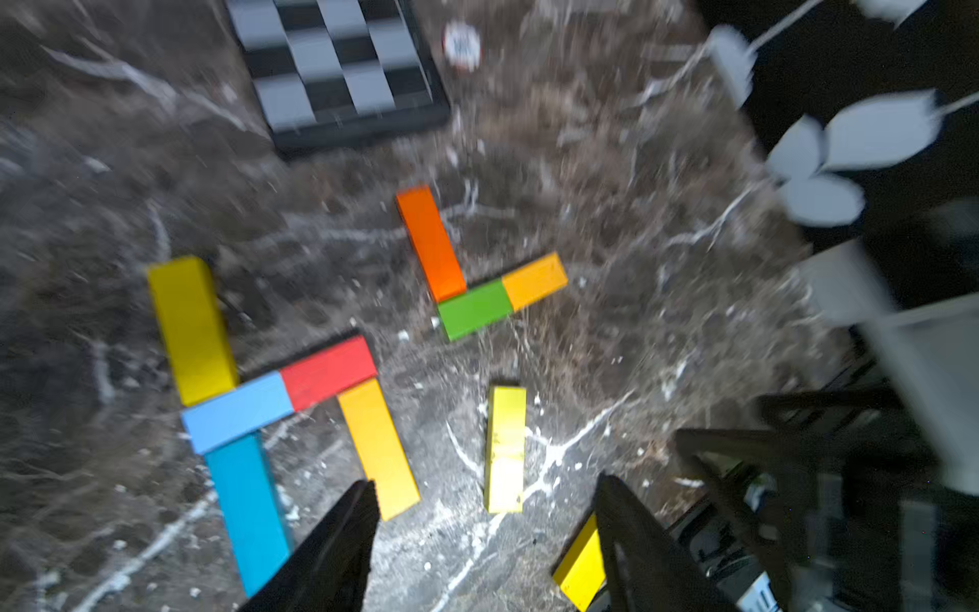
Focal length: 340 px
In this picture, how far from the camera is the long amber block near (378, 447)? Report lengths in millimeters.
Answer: 250
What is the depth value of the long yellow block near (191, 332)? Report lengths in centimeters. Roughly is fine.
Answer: 23
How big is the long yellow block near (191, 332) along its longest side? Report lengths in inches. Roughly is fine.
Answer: 4
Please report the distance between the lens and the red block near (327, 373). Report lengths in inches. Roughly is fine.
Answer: 10
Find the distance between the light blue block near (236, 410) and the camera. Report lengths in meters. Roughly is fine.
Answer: 0.23
